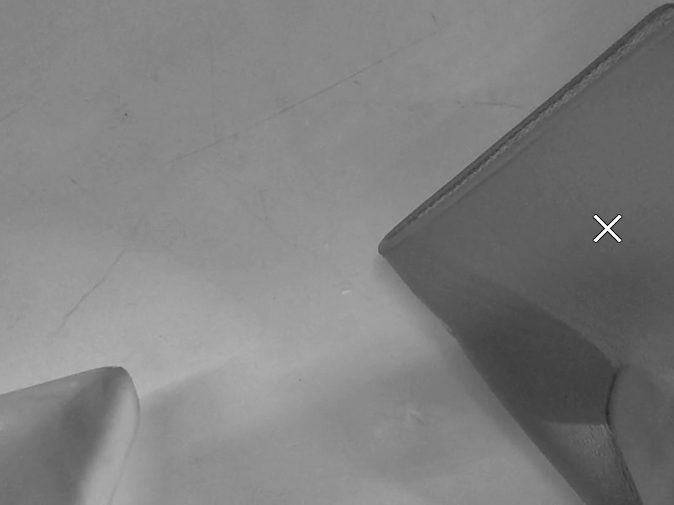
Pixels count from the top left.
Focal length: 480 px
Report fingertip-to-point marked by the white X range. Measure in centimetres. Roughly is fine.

5

